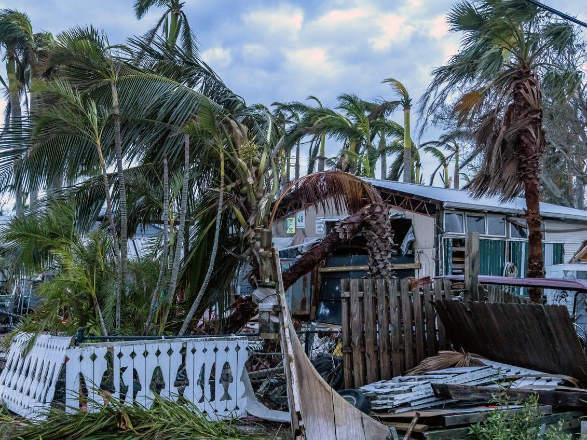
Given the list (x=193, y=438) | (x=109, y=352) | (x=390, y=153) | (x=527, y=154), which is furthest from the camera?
(x=390, y=153)

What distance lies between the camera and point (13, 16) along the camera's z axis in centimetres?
1890

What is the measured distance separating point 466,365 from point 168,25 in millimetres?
13992

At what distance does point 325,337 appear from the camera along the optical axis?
11092 mm

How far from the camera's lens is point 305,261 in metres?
11.2

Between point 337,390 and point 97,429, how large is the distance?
2977mm

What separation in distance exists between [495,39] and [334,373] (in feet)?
21.7

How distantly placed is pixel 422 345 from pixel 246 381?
7.56ft

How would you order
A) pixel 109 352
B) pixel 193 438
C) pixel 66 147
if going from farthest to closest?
pixel 66 147
pixel 109 352
pixel 193 438

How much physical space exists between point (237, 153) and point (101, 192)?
91.5 inches

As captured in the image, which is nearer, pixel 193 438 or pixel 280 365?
pixel 193 438

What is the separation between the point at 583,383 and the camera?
7.76 m

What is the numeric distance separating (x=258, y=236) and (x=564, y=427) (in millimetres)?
4280

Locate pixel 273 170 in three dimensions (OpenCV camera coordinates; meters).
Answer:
(-0.29, -0.69, 9.60)

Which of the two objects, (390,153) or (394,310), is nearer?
(394,310)

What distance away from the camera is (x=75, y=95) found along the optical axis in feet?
27.5

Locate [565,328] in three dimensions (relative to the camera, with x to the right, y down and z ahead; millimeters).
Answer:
(2878, 1157, 7529)

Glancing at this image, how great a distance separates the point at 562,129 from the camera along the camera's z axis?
24.9 meters

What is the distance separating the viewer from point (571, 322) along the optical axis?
7.43 m

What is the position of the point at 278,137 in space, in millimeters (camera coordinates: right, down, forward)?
(-233, -1269, 10479)

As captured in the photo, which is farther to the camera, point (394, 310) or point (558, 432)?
point (394, 310)

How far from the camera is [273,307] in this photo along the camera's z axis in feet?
27.5

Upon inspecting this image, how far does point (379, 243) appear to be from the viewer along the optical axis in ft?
35.1
